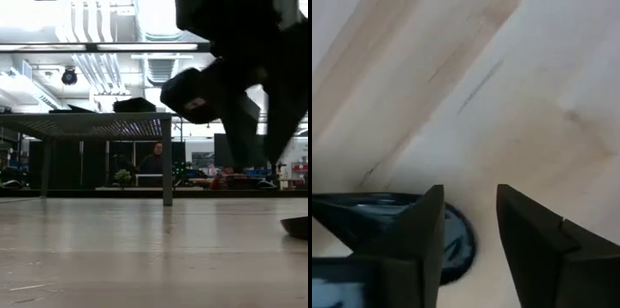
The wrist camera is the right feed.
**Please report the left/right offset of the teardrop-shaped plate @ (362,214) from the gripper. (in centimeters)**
6 cm left

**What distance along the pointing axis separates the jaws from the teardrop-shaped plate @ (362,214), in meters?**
0.04 m

